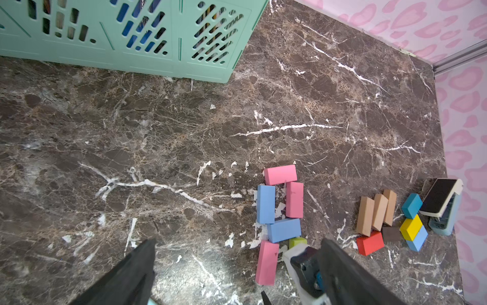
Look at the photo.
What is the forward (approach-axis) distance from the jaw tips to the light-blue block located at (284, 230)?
14.6 centimetres or so.
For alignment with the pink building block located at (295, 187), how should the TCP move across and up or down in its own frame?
Shift 10.7 centimetres right and 11.1 centimetres down.
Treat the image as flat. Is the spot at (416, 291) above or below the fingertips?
In the image, the spot at (416, 291) is below the fingertips.
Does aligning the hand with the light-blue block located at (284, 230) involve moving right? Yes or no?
yes
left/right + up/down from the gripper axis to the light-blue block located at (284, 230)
Move the gripper 8.2 centimetres right and 16.1 centimetres down.
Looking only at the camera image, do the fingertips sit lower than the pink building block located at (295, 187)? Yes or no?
Yes.
